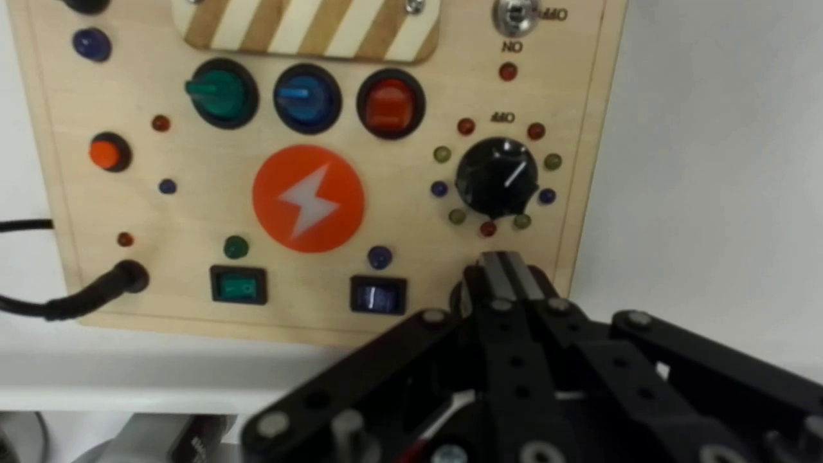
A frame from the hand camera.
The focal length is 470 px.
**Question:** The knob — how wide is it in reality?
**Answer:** 2.6 cm.

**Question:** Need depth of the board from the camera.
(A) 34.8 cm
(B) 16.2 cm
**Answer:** (B)

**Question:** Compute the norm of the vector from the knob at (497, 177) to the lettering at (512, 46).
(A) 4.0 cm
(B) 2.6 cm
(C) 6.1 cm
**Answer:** (A)

